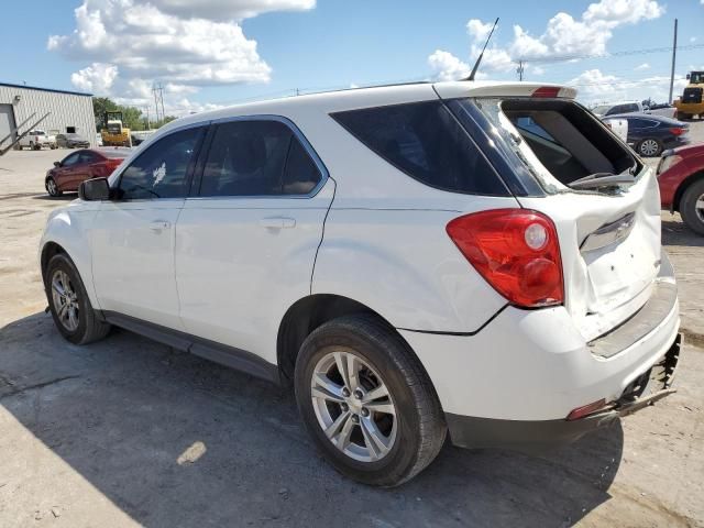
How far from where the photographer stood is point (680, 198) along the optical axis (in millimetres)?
7750

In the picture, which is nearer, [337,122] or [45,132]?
[337,122]

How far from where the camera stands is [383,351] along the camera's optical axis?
8.11 ft

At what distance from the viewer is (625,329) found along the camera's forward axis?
8.25 ft

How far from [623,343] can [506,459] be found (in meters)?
0.96

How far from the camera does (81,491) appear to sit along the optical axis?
2869 mm

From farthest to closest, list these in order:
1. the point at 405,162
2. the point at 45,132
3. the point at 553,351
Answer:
1. the point at 45,132
2. the point at 405,162
3. the point at 553,351

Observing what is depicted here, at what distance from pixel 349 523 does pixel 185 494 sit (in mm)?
833

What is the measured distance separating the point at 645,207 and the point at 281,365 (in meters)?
2.08

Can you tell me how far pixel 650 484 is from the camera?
2711 mm

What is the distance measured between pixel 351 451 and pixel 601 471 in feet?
4.02

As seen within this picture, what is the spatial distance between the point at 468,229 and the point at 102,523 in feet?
6.86

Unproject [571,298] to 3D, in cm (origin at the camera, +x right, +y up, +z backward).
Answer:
(85, -13, -224)

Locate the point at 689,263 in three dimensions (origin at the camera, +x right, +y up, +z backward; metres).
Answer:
(3.78, 0.01, -6.49)

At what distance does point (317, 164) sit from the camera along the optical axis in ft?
9.36

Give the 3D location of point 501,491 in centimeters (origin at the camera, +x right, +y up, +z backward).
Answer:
(70, -107, -272)

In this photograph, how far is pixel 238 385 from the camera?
4000 mm

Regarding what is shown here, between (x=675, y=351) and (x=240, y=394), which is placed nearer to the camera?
(x=675, y=351)

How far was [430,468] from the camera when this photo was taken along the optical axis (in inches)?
115

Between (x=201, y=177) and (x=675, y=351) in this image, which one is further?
(x=201, y=177)

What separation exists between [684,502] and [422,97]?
213 cm

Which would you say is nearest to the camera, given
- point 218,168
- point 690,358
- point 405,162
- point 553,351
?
point 553,351

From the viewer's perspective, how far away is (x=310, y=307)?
115 inches
